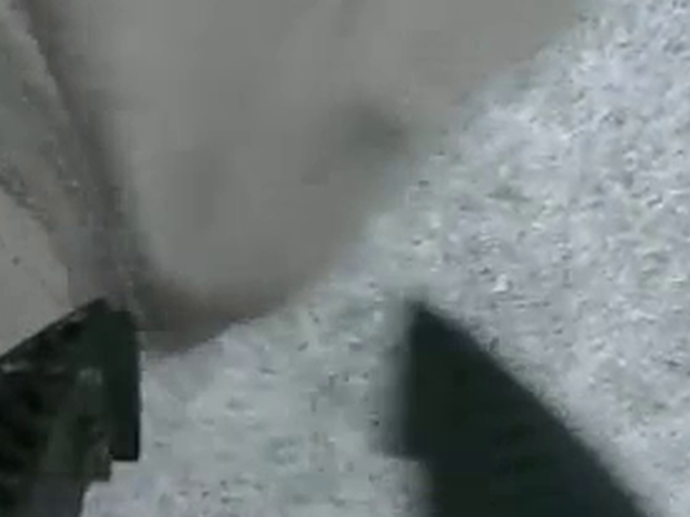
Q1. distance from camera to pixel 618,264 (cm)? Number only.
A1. 17.5

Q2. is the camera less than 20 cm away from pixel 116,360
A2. yes

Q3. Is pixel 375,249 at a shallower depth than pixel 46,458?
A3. no

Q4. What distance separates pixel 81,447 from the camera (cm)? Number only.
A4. 12.0

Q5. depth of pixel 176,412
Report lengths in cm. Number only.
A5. 16.7

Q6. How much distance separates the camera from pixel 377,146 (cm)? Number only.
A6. 15.5

